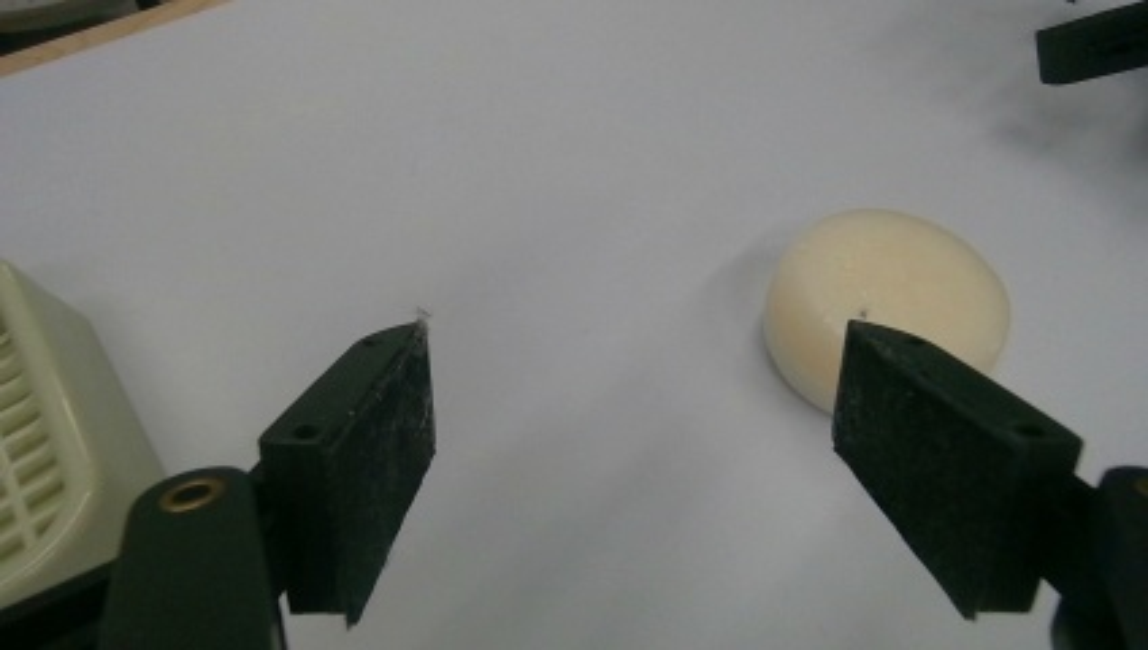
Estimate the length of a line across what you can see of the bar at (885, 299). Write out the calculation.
Real size ≈ 7.0 cm
Opposite edges: (762, 331), (995, 272)
Apparent size = √((995 − 762)² + (331 − 272)²) = 240 px
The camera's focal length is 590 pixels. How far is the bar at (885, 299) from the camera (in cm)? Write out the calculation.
Depth = focal length × real size ÷ apparent size = 590 × 7.0 ÷ 240 = 17.2 cm
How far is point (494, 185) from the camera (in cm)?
24.4
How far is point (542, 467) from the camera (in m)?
0.17
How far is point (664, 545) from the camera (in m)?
0.16
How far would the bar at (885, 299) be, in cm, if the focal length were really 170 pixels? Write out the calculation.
Depth = focal length × real size ÷ apparent size = 170 × 7.0 ÷ 240 = 5.0 cm
